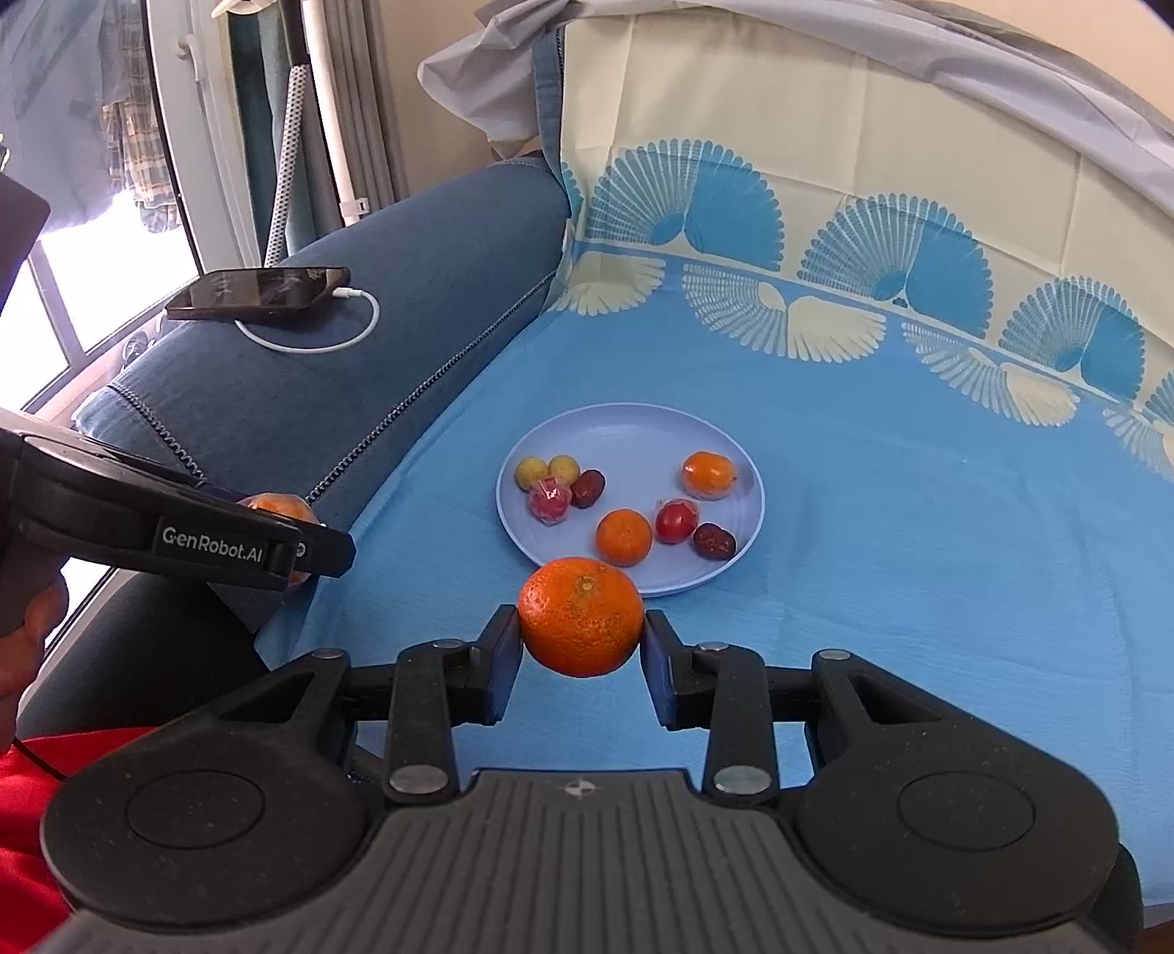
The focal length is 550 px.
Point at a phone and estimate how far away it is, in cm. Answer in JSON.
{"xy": [258, 296], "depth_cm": 35.2}
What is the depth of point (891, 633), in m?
0.326
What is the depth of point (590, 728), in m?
0.296
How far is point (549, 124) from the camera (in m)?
0.648
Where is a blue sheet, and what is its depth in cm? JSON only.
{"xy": [996, 561], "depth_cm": 35.7}
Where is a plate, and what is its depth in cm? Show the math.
Location: (642, 445)
Edge pixels: (506, 457), (758, 532)
Size in pixels = sqrt((758 - 506)**2 + (532 - 457)**2) = 263 px
True size ~ 20.0 cm
Distance from the camera = focal length * true size / size in pixels = 550 * 20.0 / 263 = 41.8 cm
